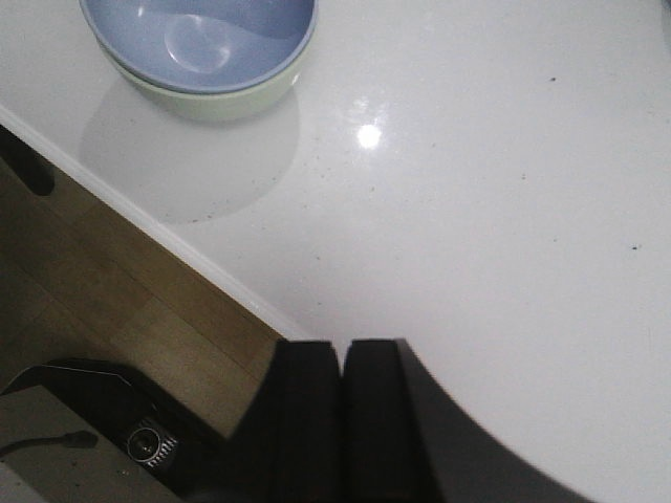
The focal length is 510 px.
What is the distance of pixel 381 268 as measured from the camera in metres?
0.322

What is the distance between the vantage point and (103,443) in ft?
2.586

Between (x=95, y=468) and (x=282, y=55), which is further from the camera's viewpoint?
(x=95, y=468)

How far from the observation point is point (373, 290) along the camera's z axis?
0.316 meters

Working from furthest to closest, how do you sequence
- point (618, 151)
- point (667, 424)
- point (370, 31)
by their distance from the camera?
1. point (370, 31)
2. point (618, 151)
3. point (667, 424)

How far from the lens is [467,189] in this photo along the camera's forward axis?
34.7cm

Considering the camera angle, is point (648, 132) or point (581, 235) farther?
point (648, 132)

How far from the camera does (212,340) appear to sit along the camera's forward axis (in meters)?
1.066

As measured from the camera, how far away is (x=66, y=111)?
13.69 inches

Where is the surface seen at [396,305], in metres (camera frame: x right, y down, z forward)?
(0.039, 0.040, 0.314)

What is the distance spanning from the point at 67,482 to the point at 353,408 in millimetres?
699

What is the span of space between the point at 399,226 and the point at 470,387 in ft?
0.347

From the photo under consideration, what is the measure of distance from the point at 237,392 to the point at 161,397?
0.477ft

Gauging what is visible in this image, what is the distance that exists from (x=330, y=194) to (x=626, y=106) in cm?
23.1

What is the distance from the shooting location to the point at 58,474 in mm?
648

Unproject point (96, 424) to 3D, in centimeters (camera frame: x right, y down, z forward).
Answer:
(-37.9, 29.9, 84.0)

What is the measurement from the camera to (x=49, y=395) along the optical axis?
0.825 m

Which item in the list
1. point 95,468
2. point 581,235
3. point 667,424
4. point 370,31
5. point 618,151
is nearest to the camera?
point 667,424

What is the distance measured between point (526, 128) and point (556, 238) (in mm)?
84

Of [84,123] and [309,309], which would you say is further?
[84,123]

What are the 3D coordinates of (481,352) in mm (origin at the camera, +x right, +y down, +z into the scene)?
(88, 67, 307)

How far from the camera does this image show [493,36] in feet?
1.308

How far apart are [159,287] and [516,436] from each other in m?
0.935
